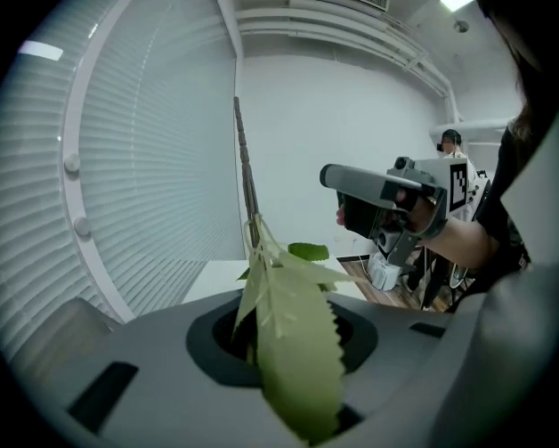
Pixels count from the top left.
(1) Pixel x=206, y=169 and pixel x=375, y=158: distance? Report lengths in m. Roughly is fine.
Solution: 1.5
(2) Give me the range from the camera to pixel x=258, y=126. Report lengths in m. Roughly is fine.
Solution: 1.0
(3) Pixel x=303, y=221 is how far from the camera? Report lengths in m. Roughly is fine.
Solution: 1.3
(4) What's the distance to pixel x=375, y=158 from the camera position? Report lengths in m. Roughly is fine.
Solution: 1.2
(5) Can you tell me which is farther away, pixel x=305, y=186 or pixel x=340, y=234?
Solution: pixel x=340, y=234
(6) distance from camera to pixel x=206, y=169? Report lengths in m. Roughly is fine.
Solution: 0.6
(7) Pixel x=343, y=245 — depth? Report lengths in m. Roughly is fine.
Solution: 1.5
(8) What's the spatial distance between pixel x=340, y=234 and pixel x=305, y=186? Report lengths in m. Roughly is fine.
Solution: 0.7
